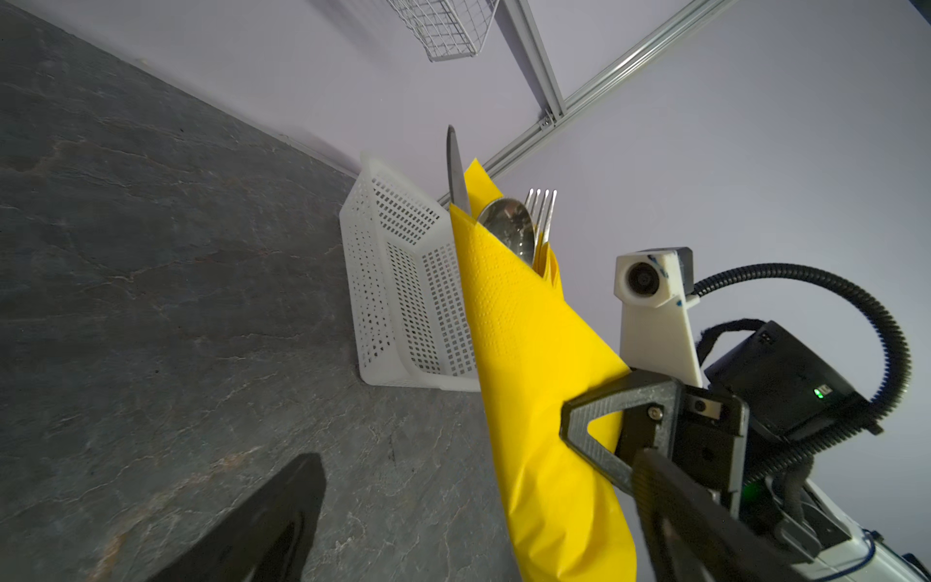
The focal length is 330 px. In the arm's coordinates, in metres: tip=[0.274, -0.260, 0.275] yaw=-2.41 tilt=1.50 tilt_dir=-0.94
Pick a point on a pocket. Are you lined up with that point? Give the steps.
Pocket: pixel (529, 353)
Going straight down, the gripper lands: below the picture
Error right in the picture ~ 0.023 m
Error up in the picture ~ 0.054 m
Picture right, in the arm's axes = (cos(yaw), sin(yaw)) = (cos(-2.41), sin(-2.41)) = (-0.744, -0.668)
Picture up, in the arm's axes = (-sin(yaw), cos(yaw)) = (0.668, -0.744)
Move = error right * picture right + error up * picture up = 0.023 * (-0.744, -0.668) + 0.054 * (0.668, -0.744) = (0.019, -0.056) m
Goal = tip + move = (0.274, -0.260) + (0.019, -0.056) = (0.293, -0.316) m
Length of the move = sqrt(0.019**2 + (-0.056)**2) = 0.059 m
Lined up (within 0.02 m)? 0.059 >= 0.02, so no
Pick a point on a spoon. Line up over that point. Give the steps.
Spoon: pixel (508, 227)
Going straight down, the gripper lands: below the picture
Error right in the picture ~ -0.016 m
Error up in the picture ~ 0.086 m
Picture right, in the arm's axes = (cos(yaw), sin(yaw)) = (cos(-2.41), sin(-2.41)) = (-0.744, -0.668)
Picture up, in the arm's axes = (-sin(yaw), cos(yaw)) = (0.668, -0.744)
Move = error right * picture right + error up * picture up = -0.016 * (-0.744, -0.668) + 0.086 * (0.668, -0.744) = (0.069, -0.053) m
Goal = tip + move = (0.274, -0.260) + (0.069, -0.053) = (0.343, -0.313) m
Length of the move = sqrt(0.069**2 + (-0.053)**2) = 0.087 m
Lined up before the move (within 0.02 m)? 0.087 >= 0.02, so no
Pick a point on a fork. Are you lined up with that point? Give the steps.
Fork: pixel (544, 211)
Going straight down, the gripper lands: below the picture
Error right in the picture ~ -0.007 m
Error up in the picture ~ 0.097 m
Picture right, in the arm's axes = (cos(yaw), sin(yaw)) = (cos(-2.41), sin(-2.41)) = (-0.744, -0.668)
Picture up, in the arm's axes = (-sin(yaw), cos(yaw)) = (0.668, -0.744)
Move = error right * picture right + error up * picture up = -0.007 * (-0.744, -0.668) + 0.097 * (0.668, -0.744) = (0.070, -0.067) m
Goal = tip + move = (0.274, -0.260) + (0.070, -0.067) = (0.344, -0.327) m
Length of the move = sqrt(0.070**2 + (-0.067)**2) = 0.097 m
Lined up (within 0.02 m)? 0.097 >= 0.02, so no
